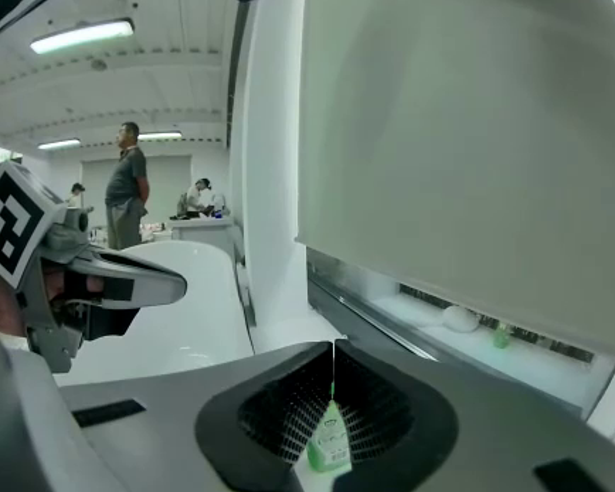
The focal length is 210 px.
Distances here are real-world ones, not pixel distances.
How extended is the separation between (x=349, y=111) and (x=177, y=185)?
607.0cm

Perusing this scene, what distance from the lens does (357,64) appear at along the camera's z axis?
341 mm

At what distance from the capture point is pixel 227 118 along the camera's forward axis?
3.906 metres

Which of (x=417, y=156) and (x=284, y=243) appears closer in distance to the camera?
(x=417, y=156)

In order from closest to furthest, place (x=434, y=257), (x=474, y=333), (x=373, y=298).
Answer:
(x=434, y=257), (x=474, y=333), (x=373, y=298)

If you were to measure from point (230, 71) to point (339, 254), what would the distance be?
3363mm

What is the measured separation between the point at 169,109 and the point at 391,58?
17.042ft

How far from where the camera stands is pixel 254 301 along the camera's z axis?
2.647 ft

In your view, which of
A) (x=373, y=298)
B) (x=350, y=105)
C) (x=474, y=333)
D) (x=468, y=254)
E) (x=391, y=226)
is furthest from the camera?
(x=373, y=298)

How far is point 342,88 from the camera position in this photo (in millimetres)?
408

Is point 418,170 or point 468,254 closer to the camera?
point 468,254

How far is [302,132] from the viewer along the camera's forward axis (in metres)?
0.692

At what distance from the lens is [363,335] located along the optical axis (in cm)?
64.8

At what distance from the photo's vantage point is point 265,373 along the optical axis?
0.076m

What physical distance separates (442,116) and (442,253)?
0.558ft

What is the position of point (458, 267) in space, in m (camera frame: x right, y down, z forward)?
(0.175, 0.027, 0.214)

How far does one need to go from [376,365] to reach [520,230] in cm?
19.1

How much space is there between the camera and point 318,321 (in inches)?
31.95

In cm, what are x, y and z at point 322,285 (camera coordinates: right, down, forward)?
(7.7, 21.1, 112.1)

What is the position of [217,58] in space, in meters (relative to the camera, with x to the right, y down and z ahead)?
(-1.324, -2.557, 2.272)

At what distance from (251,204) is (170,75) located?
11.721 feet

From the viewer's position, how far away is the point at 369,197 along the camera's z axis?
14.56 inches

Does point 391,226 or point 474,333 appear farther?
point 474,333
